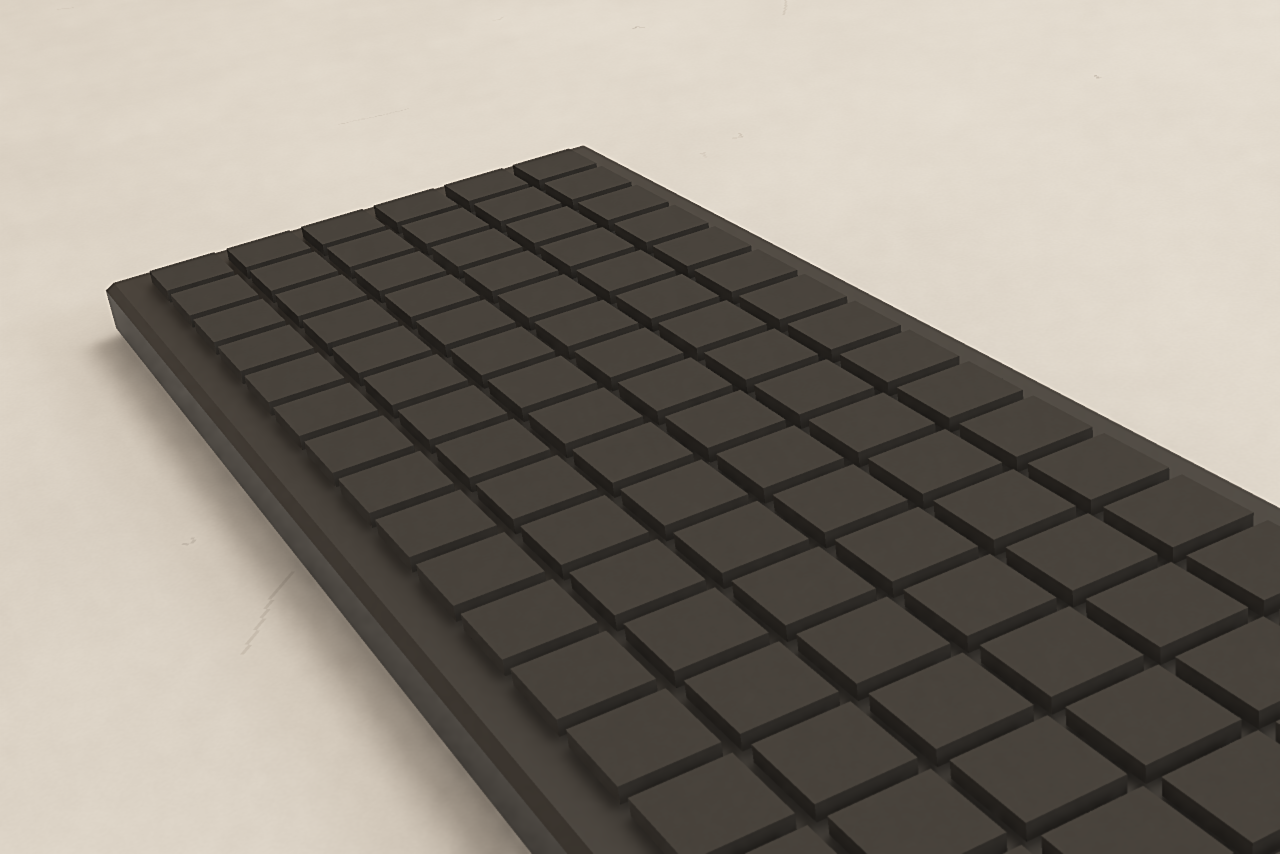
The distance from the camera to the point at (405, 221) is 46.6 centimetres.
In the depth comparison of the keyboard at (729, 534) and the point at (394, 158), the closer one is the keyboard at (729, 534).
The nearer to the camera, of the point at (508, 722) and the point at (823, 347), is the point at (508, 722).
